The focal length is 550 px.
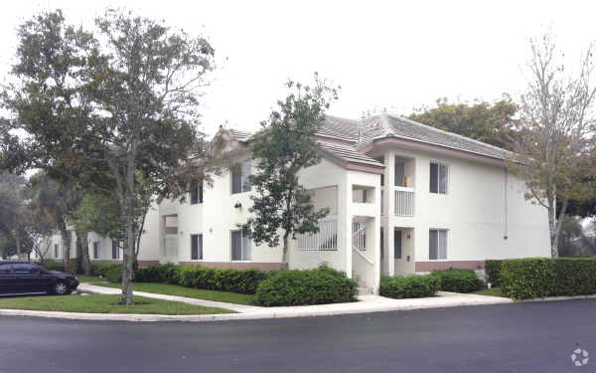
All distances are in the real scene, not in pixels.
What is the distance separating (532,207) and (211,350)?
22.1 m

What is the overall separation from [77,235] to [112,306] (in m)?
22.2

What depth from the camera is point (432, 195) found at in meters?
23.0

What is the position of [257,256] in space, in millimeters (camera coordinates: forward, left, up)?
(23484, 1705, -2947)

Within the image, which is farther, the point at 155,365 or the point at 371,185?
the point at 371,185

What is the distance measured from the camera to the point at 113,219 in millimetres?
29938

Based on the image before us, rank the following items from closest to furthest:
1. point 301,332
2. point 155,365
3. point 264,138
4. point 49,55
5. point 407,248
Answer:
point 155,365
point 301,332
point 49,55
point 264,138
point 407,248

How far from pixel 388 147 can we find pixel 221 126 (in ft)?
23.8

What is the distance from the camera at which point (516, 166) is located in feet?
77.7

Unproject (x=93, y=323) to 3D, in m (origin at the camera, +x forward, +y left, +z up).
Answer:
(13.53, 4.99, -3.35)

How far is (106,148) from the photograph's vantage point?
16.8 metres

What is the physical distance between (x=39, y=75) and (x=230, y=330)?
367 inches

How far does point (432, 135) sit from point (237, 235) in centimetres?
966

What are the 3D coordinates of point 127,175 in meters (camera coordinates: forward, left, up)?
(16.91, 5.20, 0.33)

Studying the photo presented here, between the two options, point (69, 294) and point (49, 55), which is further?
point (69, 294)

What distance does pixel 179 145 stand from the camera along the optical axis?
1792cm

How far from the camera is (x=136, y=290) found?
22875 mm

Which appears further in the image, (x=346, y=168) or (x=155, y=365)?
(x=346, y=168)

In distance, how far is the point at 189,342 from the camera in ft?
35.2

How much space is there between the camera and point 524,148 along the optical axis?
24.0 meters

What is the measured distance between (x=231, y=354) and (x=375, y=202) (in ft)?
36.3

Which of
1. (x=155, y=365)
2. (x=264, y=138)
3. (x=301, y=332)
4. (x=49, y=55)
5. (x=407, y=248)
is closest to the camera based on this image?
(x=155, y=365)

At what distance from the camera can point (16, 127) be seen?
16.5 meters
